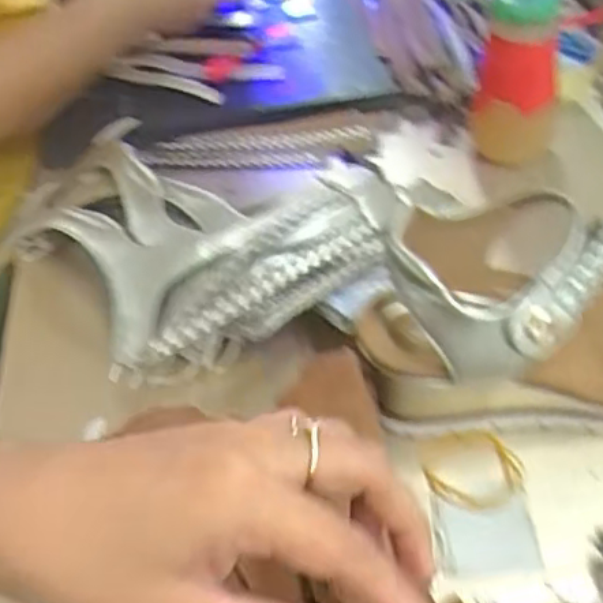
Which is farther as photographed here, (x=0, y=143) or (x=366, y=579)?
(x=0, y=143)

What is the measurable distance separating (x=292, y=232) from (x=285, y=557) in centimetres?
28.1

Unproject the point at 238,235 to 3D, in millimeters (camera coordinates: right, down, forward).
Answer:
(-39, -41, 475)

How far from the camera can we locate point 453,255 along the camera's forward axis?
415mm

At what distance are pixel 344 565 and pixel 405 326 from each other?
193 mm

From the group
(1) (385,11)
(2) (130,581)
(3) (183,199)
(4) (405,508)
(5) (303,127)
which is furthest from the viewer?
(1) (385,11)

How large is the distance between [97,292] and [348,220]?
0.171 m

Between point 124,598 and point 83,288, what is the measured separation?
0.330 meters

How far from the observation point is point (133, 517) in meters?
0.215

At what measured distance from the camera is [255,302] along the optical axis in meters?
0.451

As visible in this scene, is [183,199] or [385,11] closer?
[183,199]

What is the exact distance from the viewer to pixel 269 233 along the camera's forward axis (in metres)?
0.471

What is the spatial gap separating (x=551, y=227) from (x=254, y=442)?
0.243 m

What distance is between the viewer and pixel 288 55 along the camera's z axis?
2.335 feet

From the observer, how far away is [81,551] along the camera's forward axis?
0.218 metres

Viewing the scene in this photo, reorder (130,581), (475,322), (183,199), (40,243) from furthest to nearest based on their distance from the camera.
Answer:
1. (40,243)
2. (183,199)
3. (475,322)
4. (130,581)

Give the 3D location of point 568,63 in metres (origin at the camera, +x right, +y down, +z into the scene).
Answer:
(0.237, -0.212, 0.682)

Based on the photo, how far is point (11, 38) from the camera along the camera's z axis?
1.970 feet

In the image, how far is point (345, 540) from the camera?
0.221 m

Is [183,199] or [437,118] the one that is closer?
[183,199]

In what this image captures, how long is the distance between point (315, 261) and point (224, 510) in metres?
0.272

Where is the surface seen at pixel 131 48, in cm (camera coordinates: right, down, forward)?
(-15.9, -23.7, 71.9)

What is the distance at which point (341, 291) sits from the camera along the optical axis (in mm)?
455
